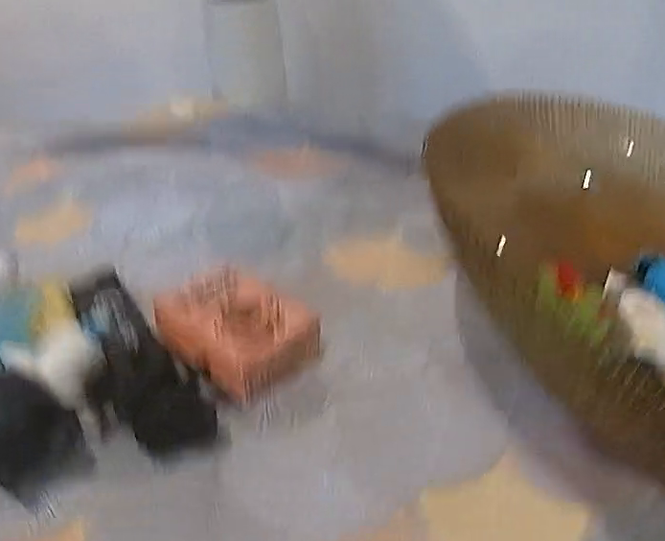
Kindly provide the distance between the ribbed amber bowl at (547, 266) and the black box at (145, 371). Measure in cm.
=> 19.3
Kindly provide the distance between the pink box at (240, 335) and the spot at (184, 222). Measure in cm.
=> 10.8
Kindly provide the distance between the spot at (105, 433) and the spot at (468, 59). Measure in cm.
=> 35.2
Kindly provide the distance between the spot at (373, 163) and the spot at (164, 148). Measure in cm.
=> 13.1
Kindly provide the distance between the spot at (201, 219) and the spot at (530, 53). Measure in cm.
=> 26.7
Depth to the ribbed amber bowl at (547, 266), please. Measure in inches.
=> 10.9
